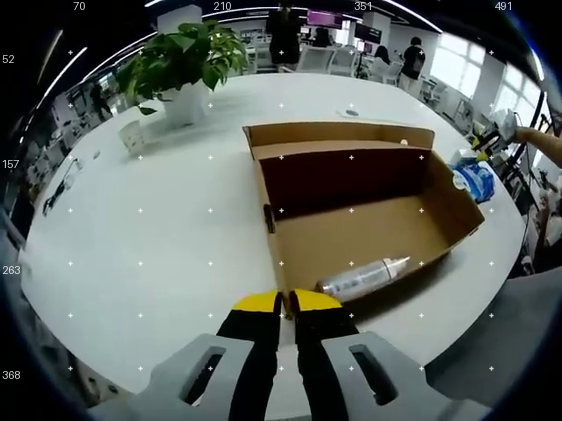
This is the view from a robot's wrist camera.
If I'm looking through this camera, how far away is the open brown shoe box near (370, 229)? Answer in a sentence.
Measured from the camera, the open brown shoe box near (370, 229) is 0.241 meters away.
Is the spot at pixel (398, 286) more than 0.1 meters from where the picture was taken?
Yes
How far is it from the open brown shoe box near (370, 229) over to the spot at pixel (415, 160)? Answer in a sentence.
A string stretched from the open brown shoe box near (370, 229) to the spot at pixel (415, 160) would measure 0.143 meters.
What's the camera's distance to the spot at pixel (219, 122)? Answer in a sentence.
The estimated depth of the spot at pixel (219, 122) from the camera is 0.429 meters.
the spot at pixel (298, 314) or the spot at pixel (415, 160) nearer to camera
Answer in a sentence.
Of the spot at pixel (415, 160) and the spot at pixel (298, 314), the one nearer the lens is the spot at pixel (298, 314).
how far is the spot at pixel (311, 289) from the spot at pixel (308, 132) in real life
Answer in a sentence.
Between the spot at pixel (308, 132) and the spot at pixel (311, 289), the distance is 0.277 meters.
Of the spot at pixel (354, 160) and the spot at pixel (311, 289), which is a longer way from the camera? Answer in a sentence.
Seen from the camera, of the spot at pixel (354, 160) and the spot at pixel (311, 289) the further one is the spot at pixel (354, 160).
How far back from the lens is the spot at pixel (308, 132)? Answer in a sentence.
The spot at pixel (308, 132) has a depth from the camera of 0.336 meters.
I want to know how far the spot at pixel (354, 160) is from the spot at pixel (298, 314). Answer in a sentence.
The real-world distance between the spot at pixel (354, 160) and the spot at pixel (298, 314) is approximately 0.198 meters.
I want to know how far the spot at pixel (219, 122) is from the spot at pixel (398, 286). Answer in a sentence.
A string stretched from the spot at pixel (219, 122) to the spot at pixel (398, 286) would measure 0.515 meters.
